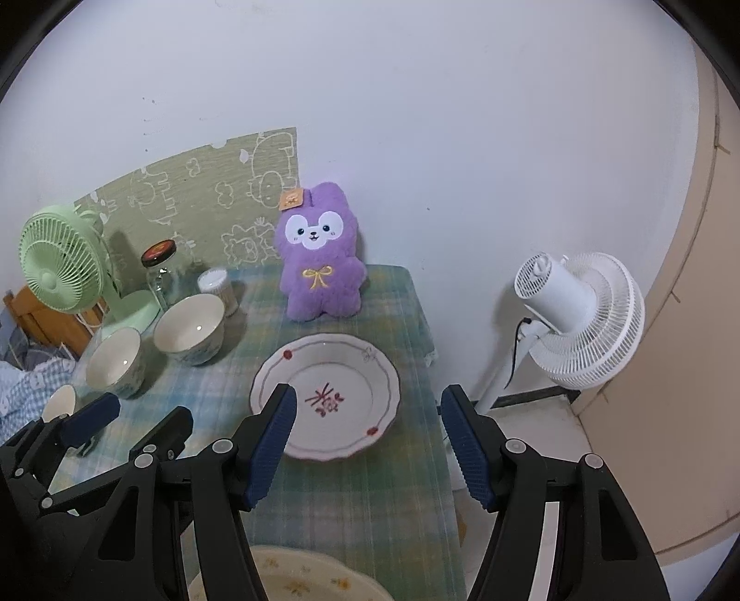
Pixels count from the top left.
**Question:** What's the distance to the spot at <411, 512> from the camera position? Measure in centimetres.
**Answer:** About 23.9 centimetres

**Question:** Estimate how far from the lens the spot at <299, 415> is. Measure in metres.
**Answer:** About 0.323 metres

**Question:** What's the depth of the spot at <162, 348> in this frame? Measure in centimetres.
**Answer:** About 32.2 centimetres

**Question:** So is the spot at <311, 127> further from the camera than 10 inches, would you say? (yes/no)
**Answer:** Yes

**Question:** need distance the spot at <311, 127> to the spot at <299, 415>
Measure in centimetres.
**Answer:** About 43.1 centimetres

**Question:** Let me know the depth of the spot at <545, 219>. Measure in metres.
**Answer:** About 0.506 metres

